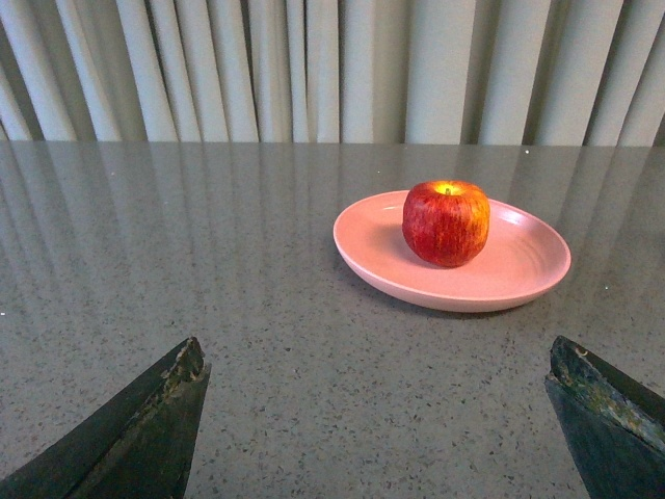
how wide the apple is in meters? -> 0.068 meters
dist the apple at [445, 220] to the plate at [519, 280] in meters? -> 0.080 meters
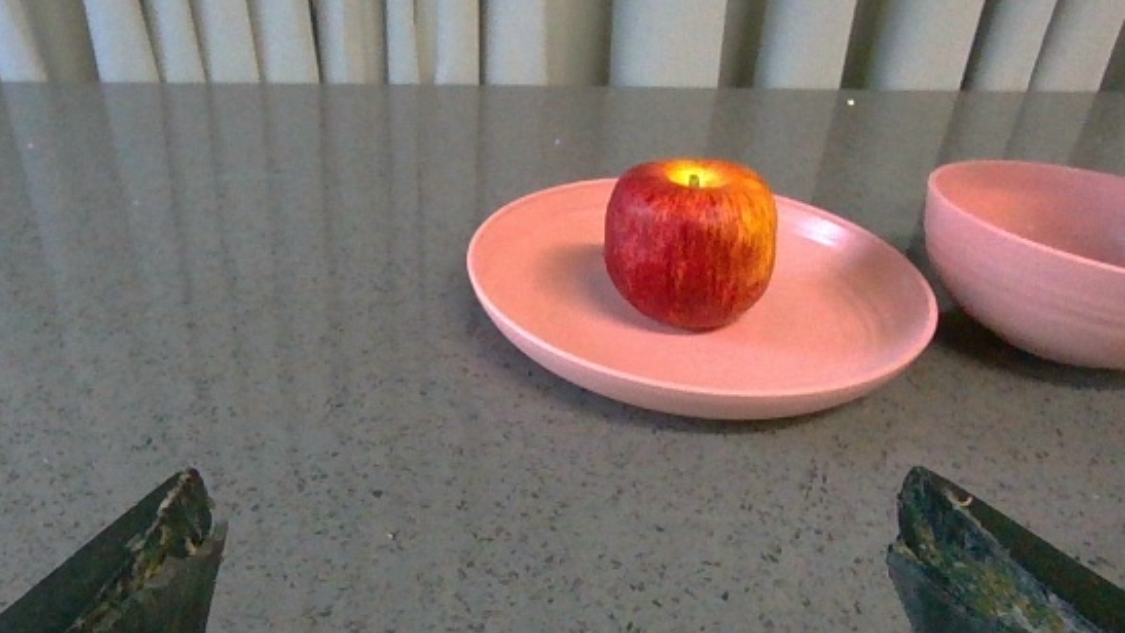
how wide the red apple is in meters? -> 0.067 meters
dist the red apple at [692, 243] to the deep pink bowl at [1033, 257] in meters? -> 0.122 meters
